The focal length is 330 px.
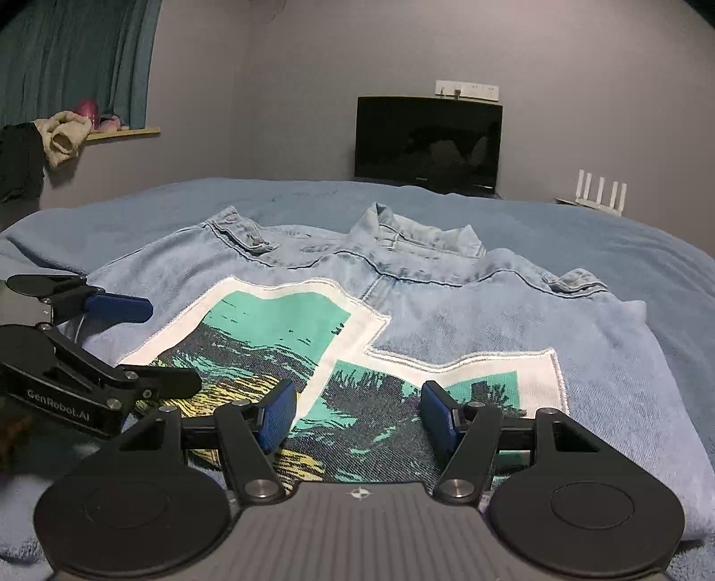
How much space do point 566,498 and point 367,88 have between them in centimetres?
223.7

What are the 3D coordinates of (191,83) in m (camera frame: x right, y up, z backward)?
(-1.225, 1.679, -1.761)

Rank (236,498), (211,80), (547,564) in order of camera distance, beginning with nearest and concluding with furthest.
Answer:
(547,564) → (236,498) → (211,80)

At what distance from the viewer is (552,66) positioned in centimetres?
124.3

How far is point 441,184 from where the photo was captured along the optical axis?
171.1 centimetres

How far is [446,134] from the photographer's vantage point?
1583mm

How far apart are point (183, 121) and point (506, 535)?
8.638 feet

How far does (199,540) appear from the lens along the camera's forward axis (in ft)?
0.134

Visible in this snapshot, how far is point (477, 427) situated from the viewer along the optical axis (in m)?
0.083

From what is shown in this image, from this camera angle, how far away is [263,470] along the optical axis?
64 millimetres

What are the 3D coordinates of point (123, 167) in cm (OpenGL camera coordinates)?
(-153.3, 95.8, -161.3)

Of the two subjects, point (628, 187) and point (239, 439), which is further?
point (628, 187)

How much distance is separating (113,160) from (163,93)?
59.1 centimetres

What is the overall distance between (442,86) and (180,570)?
2112 millimetres

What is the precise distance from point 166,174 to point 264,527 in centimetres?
249.4

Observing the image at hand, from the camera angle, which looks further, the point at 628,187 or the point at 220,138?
the point at 220,138

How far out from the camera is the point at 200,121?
195.6 centimetres

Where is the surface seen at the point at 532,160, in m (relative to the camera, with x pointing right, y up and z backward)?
(0.934, 0.850, -1.521)

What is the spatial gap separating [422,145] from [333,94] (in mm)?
745

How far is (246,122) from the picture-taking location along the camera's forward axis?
217.2 cm

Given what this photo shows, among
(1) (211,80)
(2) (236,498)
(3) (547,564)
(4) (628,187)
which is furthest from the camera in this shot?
(1) (211,80)

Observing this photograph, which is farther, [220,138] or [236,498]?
[220,138]

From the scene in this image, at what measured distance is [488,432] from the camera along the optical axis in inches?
3.16
